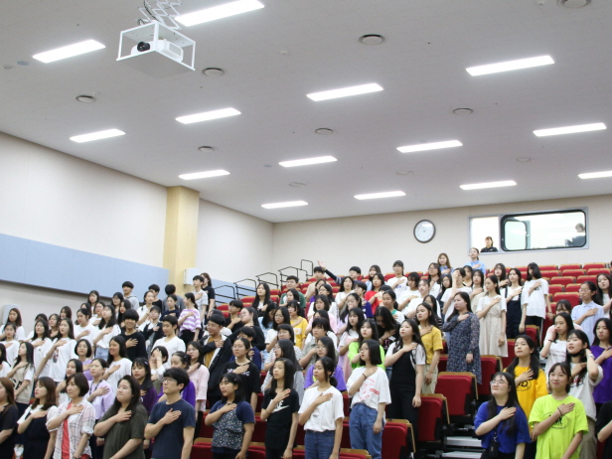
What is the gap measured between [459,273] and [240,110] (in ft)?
14.6

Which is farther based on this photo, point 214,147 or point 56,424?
point 214,147

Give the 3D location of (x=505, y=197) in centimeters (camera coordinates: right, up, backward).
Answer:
(465, 76, -1690)

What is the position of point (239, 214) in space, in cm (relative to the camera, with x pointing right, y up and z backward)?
(-176, 41, -1932)

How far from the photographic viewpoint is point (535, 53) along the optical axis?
933 centimetres

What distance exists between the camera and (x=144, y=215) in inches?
639

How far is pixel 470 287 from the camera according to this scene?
9.99 metres

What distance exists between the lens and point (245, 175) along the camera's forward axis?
51.3 ft

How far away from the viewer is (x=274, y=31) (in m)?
9.00

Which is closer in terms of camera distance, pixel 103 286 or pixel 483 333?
pixel 483 333

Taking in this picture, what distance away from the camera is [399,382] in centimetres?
699

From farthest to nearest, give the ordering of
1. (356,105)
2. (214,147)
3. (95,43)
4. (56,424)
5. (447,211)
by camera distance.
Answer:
(447,211)
(214,147)
(356,105)
(95,43)
(56,424)

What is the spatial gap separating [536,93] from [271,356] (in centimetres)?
582

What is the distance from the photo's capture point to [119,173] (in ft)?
51.6

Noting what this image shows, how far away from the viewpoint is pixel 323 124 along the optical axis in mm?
12309

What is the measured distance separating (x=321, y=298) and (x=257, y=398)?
187 centimetres

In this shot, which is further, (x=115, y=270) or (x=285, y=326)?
(x=115, y=270)

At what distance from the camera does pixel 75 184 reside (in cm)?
1467

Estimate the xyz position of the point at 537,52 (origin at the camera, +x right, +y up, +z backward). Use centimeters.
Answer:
(299, 228, -930)

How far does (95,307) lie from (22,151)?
4569mm

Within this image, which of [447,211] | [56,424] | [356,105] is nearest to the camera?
[56,424]

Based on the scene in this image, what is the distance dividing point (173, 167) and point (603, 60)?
8.85 metres

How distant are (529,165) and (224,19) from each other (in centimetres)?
786
